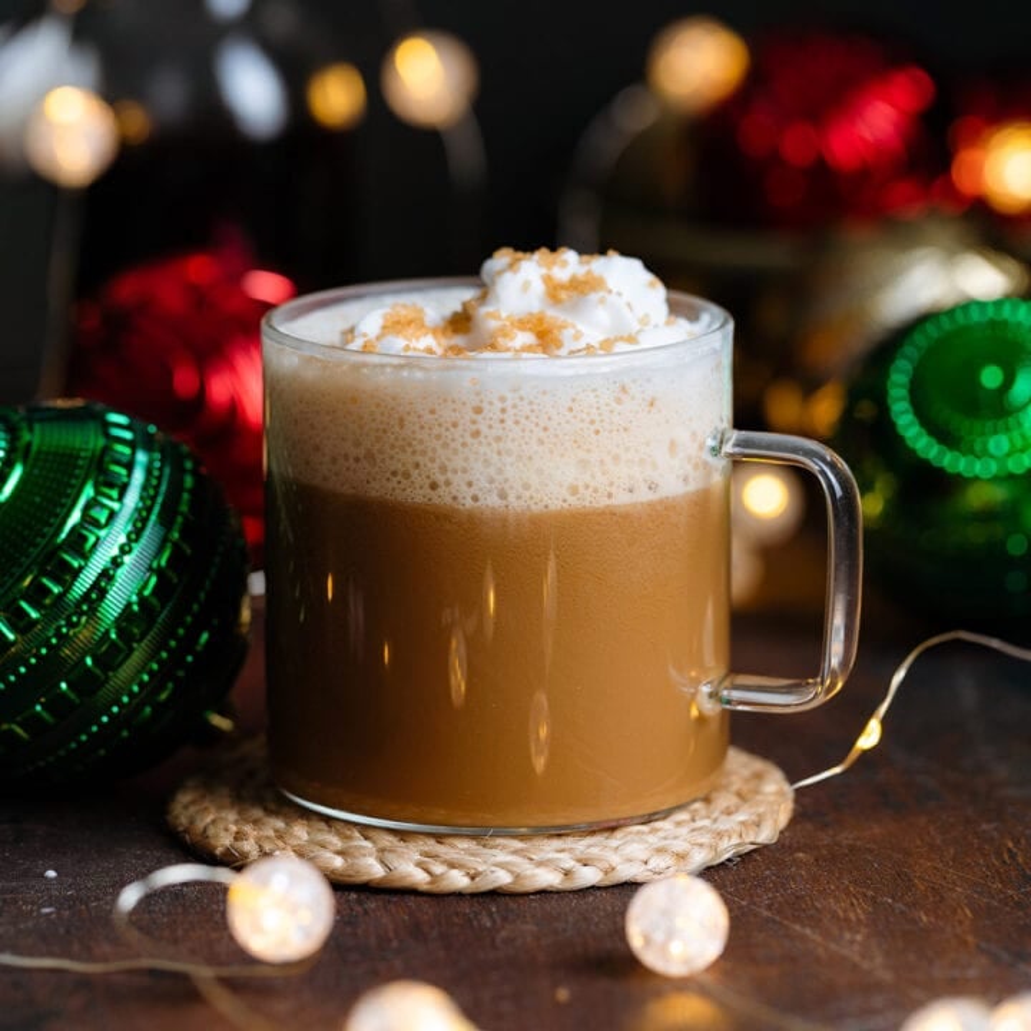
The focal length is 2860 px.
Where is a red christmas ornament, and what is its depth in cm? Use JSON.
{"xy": [188, 360], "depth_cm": 63.9}
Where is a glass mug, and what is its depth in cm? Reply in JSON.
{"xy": [511, 576], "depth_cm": 50.5}
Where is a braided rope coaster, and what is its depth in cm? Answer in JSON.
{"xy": [477, 864], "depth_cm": 50.5}
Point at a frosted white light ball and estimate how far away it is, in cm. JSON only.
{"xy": [281, 910], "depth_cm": 46.9}
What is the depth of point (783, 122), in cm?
73.2
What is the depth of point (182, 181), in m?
0.749
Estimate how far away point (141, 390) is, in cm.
64.1
